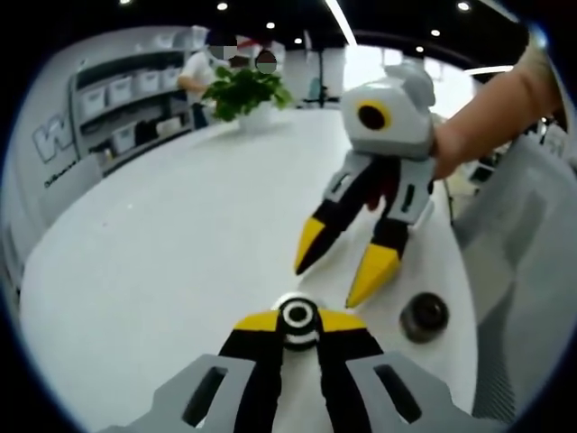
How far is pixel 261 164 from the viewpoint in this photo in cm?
39.3

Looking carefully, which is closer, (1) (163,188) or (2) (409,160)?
(2) (409,160)

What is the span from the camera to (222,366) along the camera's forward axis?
52mm

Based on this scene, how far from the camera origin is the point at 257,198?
0.281 metres

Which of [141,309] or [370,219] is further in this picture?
[370,219]

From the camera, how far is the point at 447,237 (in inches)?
7.69

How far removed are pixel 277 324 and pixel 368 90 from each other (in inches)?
6.34

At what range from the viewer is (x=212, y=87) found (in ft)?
1.835

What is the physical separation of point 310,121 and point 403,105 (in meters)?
0.886

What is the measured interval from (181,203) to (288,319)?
27.2cm

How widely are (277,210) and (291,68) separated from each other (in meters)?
4.936

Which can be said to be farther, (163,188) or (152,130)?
(152,130)

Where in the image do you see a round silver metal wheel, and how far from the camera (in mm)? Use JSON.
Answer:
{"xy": [297, 313], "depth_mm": 122}

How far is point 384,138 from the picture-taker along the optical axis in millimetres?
127

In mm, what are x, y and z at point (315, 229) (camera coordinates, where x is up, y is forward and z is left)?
(-6, 156, -16)

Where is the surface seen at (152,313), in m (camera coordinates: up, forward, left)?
(-0.088, 0.131, 0.137)

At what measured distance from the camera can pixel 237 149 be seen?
20.20 inches

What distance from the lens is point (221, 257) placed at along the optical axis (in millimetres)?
191
